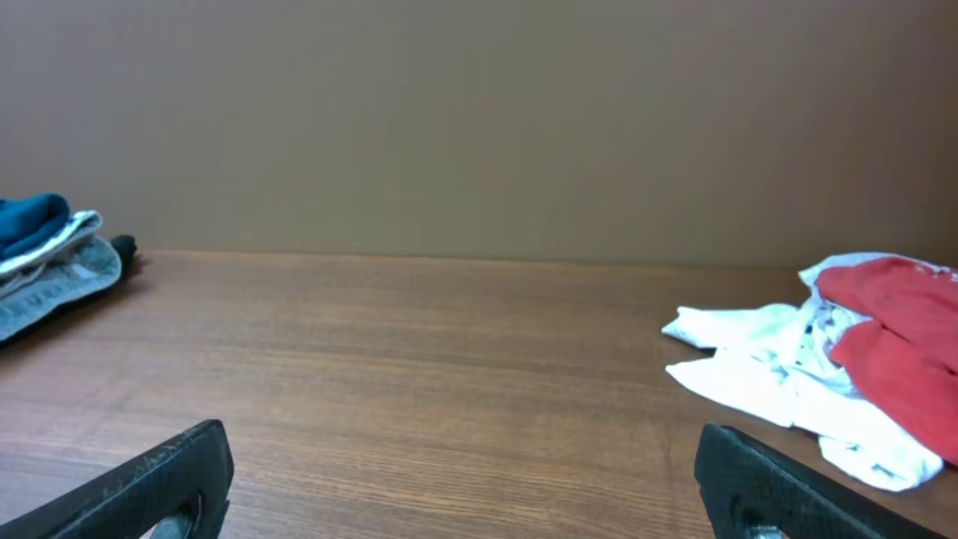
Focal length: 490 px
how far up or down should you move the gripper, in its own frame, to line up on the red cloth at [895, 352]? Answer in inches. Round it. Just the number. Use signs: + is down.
6
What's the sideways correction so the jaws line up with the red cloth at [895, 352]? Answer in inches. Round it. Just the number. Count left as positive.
-13
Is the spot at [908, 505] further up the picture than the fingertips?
no
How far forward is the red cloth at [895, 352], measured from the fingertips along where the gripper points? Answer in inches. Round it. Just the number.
10
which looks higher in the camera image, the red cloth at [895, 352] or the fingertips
the red cloth at [895, 352]
